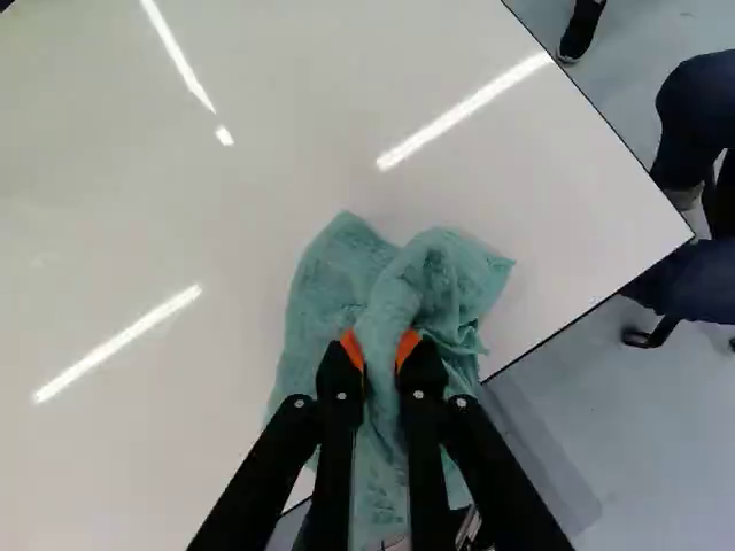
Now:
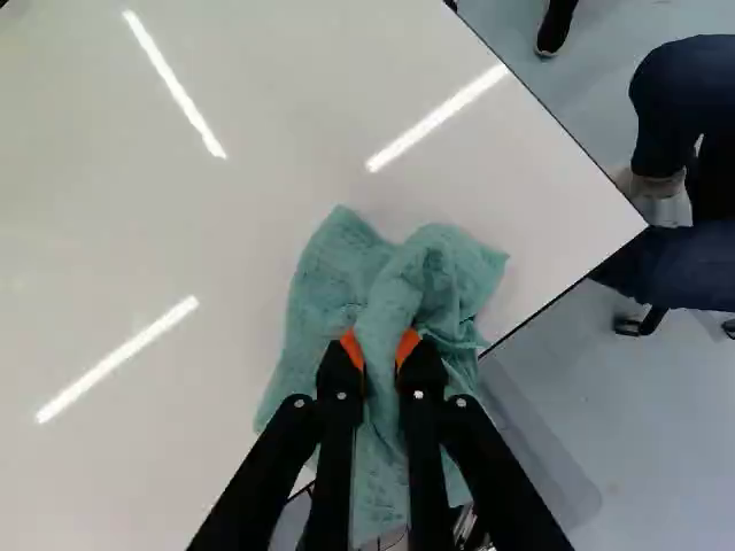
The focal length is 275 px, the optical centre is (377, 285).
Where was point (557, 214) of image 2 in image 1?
[603, 218]
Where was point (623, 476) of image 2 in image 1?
[622, 486]
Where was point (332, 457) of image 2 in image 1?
on the gripper
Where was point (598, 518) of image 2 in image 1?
[596, 526]
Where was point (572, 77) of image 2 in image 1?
[594, 84]
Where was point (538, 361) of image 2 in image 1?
[544, 367]
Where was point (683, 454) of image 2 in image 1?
[684, 467]
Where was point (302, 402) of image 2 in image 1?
on the gripper
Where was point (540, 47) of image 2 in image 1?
[562, 53]
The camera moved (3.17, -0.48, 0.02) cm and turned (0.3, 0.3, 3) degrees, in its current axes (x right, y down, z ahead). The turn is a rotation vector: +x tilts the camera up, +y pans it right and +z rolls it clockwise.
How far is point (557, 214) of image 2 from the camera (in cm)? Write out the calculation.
Match in image 1: (603, 218)
Lens distortion: small
With the camera's turn undone = (603, 218) rotated by (-0.3, -0.3, -3) degrees = (597, 208)
Shift in x = 597 - 557 = 40 px
Pixels from centre = 597 - 377 = 220 px
Depth = (focal length · move right - pixels from centre · move ahead) / shift = (275 · 3.17 - 220 · 0.02) / 40 = (871.75 - 4.4) / 40 = 867.35 / 40 = 21.7 cm
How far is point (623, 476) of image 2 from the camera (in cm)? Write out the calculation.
Match in image 1: (622, 486)
Lens distortion: too large to triangulate
Depth ≈ 89.9 cm
